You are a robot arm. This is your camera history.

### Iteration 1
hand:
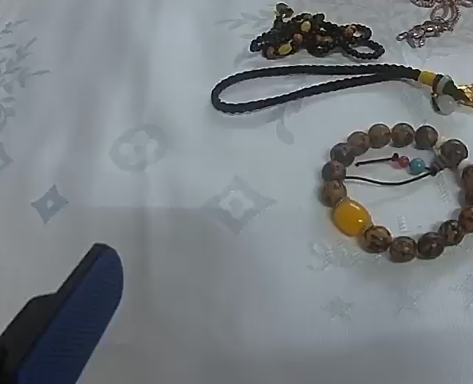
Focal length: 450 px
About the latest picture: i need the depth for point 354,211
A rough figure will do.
About 19cm
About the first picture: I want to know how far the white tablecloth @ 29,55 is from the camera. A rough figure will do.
About 31cm

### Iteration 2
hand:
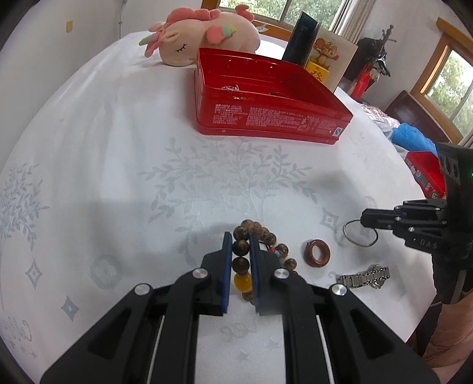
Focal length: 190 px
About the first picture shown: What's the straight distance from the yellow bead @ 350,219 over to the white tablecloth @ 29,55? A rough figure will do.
About 27cm
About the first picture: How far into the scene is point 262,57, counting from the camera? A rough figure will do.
About 26cm
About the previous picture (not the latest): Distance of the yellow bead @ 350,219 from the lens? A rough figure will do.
About 19cm
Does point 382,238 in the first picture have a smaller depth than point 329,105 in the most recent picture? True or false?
True
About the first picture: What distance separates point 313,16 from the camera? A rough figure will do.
About 26cm
